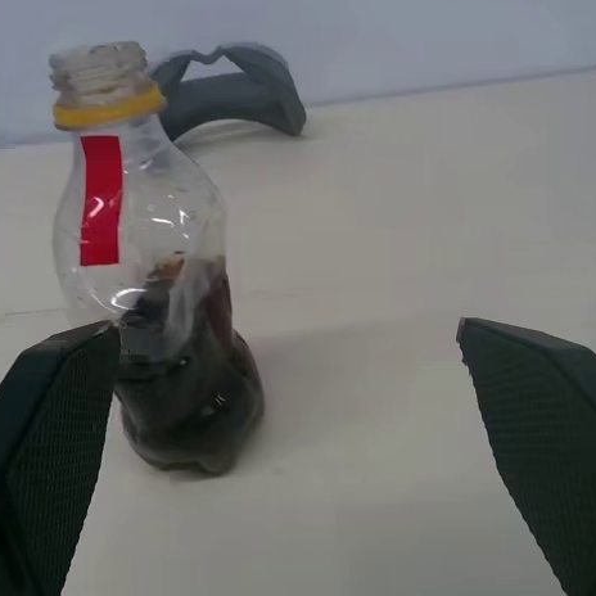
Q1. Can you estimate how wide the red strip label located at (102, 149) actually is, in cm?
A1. 1.1 centimeters.

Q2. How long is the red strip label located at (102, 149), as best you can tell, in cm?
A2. 3.7 centimeters.

